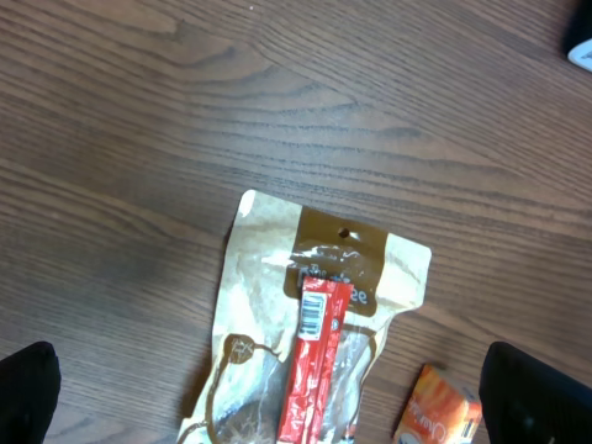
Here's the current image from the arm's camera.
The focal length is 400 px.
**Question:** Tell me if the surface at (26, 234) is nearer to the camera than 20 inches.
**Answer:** Yes

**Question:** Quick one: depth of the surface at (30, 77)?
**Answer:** ~9.2 inches

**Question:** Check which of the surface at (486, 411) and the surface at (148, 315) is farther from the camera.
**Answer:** The surface at (148, 315)

